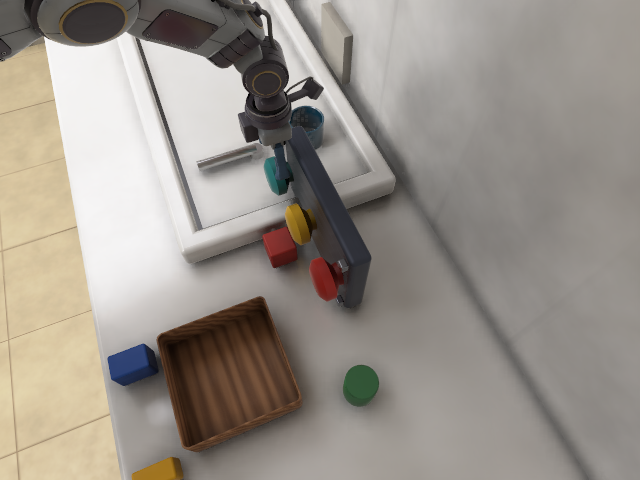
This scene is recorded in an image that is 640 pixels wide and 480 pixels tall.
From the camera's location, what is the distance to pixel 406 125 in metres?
0.816

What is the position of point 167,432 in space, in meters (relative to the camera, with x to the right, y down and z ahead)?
(-0.235, 0.297, 0.684)

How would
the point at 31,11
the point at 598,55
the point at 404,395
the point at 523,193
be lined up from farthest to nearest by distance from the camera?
the point at 404,395 → the point at 523,193 → the point at 598,55 → the point at 31,11

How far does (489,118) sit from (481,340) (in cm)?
37.5

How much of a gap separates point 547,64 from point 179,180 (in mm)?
650

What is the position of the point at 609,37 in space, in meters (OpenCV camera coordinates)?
(0.256, -0.179, 0.393)

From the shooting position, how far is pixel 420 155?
80.4cm

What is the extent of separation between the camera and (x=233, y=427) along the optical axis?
2.247ft

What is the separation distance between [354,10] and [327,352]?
2.111 ft

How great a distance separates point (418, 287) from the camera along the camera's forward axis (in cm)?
80.2

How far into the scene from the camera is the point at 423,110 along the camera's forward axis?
740mm

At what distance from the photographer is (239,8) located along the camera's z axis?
0.494 metres

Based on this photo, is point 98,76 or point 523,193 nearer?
point 523,193

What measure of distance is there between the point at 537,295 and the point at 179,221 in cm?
60.3

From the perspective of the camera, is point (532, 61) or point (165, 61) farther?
point (165, 61)

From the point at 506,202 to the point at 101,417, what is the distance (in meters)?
1.475

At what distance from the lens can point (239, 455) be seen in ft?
2.194

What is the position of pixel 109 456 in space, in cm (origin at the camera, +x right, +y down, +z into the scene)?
(-68.0, 70.0, 143.3)

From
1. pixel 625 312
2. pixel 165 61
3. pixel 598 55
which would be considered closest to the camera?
pixel 598 55

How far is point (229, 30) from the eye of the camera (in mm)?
495

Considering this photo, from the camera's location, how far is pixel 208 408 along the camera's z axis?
0.698m

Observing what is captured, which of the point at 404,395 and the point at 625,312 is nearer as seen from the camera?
the point at 625,312

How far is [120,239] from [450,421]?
0.671 metres
